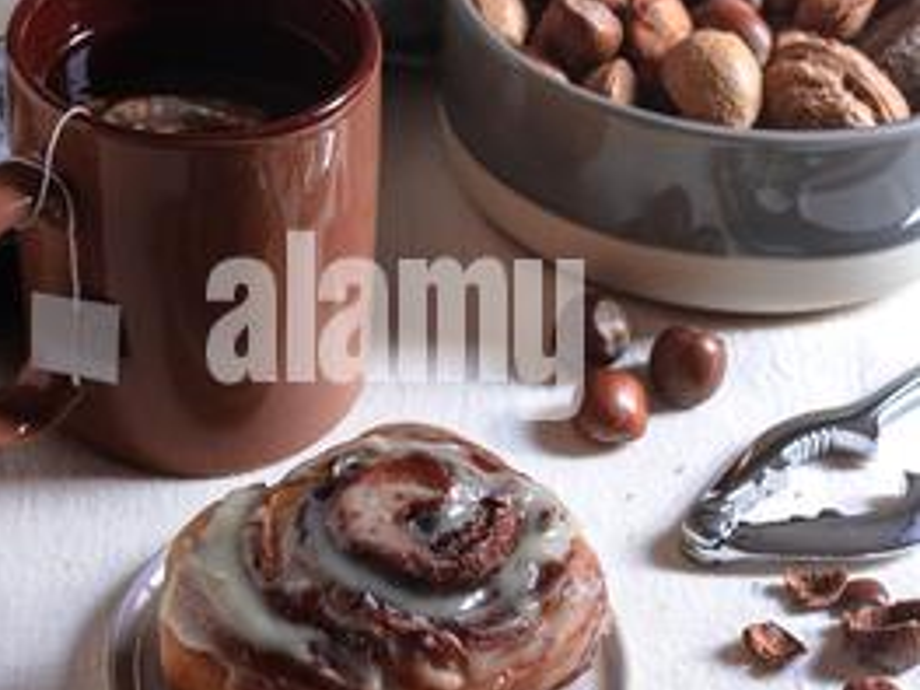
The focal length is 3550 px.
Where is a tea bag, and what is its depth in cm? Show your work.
Position in the image: (176, 113)
Edge pixels: (92, 110), (264, 120)
Span in pixels = sqrt((264 - 92)**2 + (120 - 110)**2) = 172 px
Physical span ~ 4.1 cm
Depth = focal length * physical span / span in pixels = 3550 * 4.1 / 172 = 84.6 cm
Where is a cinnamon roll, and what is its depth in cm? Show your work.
Position in the image: (379, 604)
Edge pixels: (162, 642), (596, 565)
Span in pixels = sqrt((596 - 162)**2 + (642 - 565)**2) = 441 px
Physical span ~ 9.5 cm
Depth = focal length * physical span / span in pixels = 3550 * 9.5 / 441 = 76.5 cm
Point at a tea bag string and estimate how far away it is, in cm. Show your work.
Position in the image: (68, 215)
Edge pixels: (61, 117), (78, 387)
Span in pixels = sqrt((78 - 61)**2 + (387 - 117)**2) = 271 px
Physical span ~ 6.3 cm
Depth = focal length * physical span / span in pixels = 3550 * 6.3 / 271 = 82.5 cm
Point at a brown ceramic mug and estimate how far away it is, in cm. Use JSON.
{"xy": [159, 201], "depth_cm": 81.8}
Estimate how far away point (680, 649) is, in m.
0.824
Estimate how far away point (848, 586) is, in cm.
83.5
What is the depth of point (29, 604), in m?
0.827
